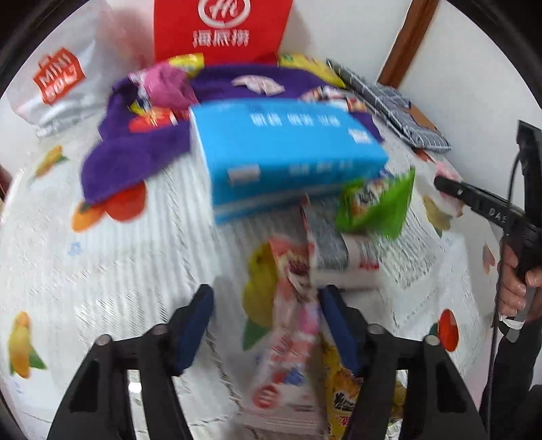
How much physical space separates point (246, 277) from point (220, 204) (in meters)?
0.05

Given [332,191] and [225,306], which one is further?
[332,191]

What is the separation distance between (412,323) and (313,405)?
10.7 centimetres

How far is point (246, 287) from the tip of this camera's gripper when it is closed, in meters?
0.01

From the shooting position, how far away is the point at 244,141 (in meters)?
0.12

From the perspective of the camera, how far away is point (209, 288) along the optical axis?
0.11 metres

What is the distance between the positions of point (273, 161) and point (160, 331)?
104mm

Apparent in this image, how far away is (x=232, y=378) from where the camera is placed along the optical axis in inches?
3.87

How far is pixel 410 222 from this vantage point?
0.628 feet

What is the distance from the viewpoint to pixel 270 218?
0.16 metres

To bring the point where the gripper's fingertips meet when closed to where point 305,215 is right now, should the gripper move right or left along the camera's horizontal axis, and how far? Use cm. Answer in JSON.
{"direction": "right", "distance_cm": 2.7}

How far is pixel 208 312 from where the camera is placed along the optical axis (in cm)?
10.2

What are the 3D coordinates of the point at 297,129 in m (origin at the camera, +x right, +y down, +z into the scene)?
(0.022, -0.074, 0.132)

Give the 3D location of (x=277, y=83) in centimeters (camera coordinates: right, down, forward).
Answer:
(1.8, -26.8, 29.7)

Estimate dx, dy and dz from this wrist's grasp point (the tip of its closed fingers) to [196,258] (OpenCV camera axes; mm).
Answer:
(-47, -19, 4)

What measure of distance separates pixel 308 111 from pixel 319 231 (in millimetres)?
100

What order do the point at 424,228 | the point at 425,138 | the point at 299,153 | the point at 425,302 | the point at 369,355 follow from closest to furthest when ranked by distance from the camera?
the point at 369,355, the point at 299,153, the point at 425,302, the point at 424,228, the point at 425,138

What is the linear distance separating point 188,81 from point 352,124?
19.9 centimetres

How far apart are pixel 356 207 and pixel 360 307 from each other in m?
0.07

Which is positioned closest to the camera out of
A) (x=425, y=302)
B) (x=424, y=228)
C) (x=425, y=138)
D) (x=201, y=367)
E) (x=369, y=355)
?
(x=369, y=355)

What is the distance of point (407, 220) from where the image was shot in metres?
0.19

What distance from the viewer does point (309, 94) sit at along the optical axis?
8.89 inches

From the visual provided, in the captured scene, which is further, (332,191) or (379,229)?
(332,191)

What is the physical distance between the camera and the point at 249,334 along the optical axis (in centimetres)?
11.5

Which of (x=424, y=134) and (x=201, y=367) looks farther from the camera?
(x=424, y=134)

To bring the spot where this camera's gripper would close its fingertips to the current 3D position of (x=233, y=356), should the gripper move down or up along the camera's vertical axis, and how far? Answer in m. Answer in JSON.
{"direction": "down", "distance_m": 0.036}

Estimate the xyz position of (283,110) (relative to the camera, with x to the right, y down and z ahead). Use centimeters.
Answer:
(1.3, -9.7, 14.1)
